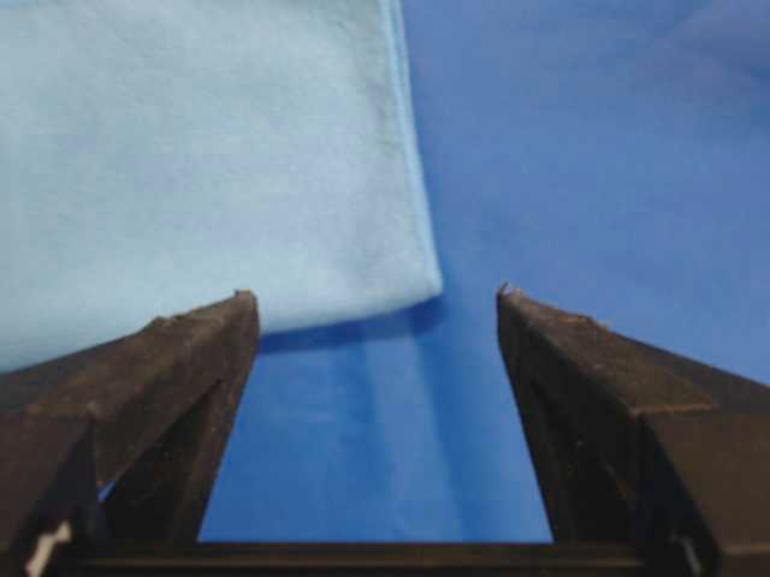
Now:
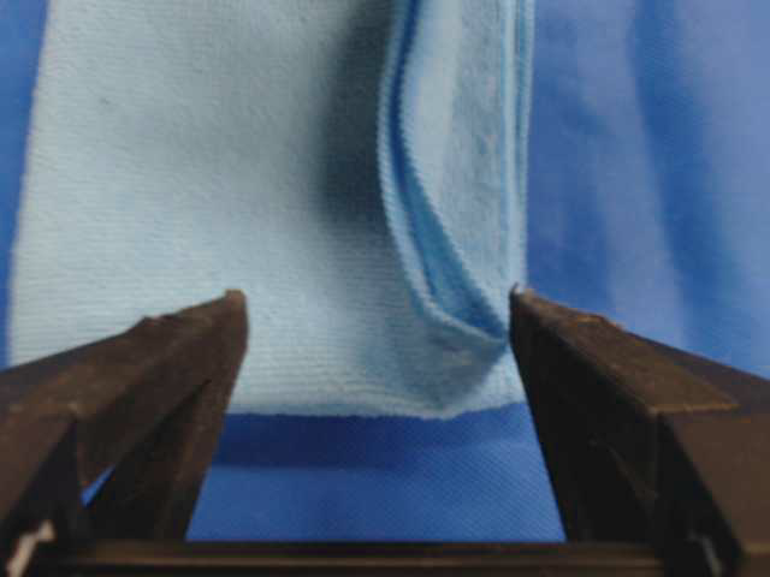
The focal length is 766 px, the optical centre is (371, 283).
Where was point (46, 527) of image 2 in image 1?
on the gripper
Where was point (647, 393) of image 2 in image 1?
on the gripper
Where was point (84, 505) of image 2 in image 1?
on the gripper
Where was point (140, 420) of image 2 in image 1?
on the gripper
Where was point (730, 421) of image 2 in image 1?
on the gripper
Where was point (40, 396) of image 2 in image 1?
on the gripper
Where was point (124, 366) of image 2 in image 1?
on the gripper
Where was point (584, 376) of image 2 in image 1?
on the gripper
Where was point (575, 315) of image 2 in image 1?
on the gripper
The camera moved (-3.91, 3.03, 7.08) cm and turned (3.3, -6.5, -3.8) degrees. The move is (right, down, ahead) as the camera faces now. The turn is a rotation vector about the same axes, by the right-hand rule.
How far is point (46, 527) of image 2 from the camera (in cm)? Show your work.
Same point in image 1: it moves with the camera, so can't triangulate
Estimated depth ≈ 8.6 cm
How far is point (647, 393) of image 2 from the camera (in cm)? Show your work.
Same point in image 1: it moves with the camera, so can't triangulate
Estimated depth ≈ 9.9 cm
